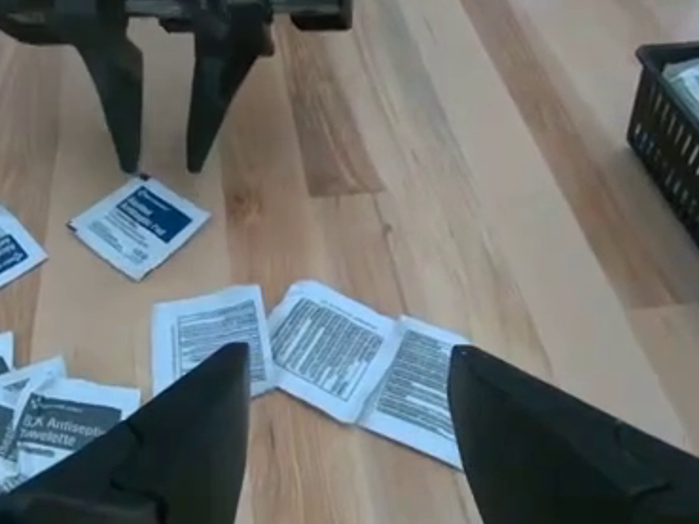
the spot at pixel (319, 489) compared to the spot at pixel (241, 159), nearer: The spot at pixel (319, 489).
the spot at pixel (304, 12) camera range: 28.7 cm.
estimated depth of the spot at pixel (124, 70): 28.7 cm.
